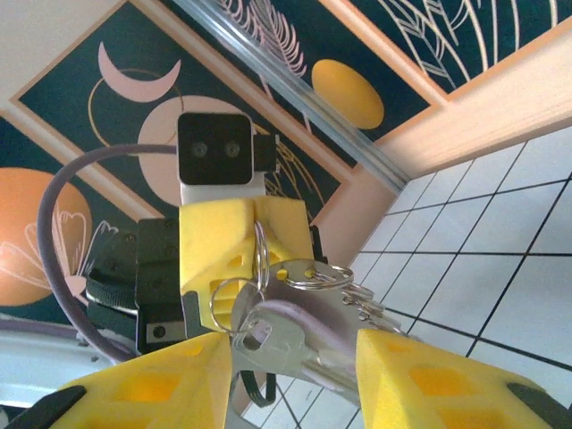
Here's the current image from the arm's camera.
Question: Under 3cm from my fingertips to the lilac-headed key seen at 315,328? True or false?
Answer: True

